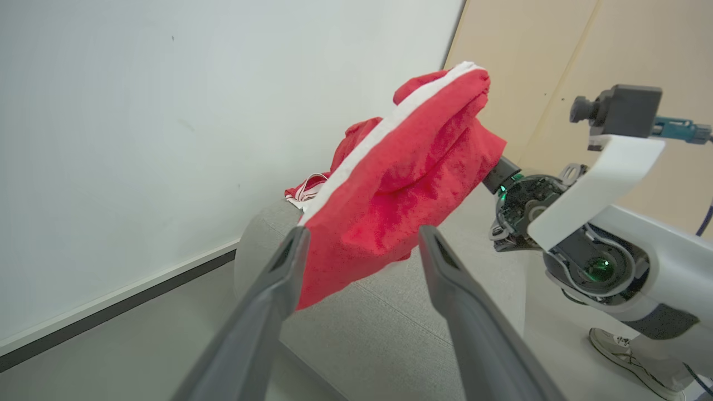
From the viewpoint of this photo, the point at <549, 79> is 120.3 cm away.
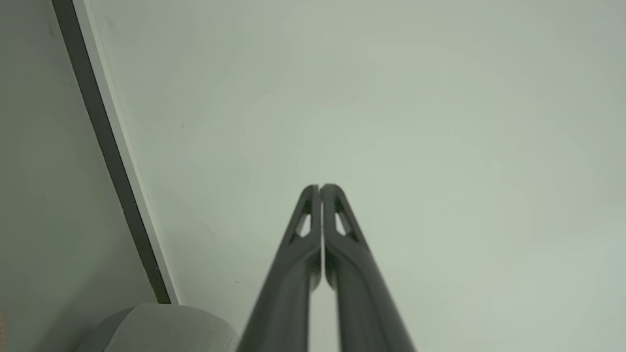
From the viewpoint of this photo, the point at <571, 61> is 56.8 cm away.
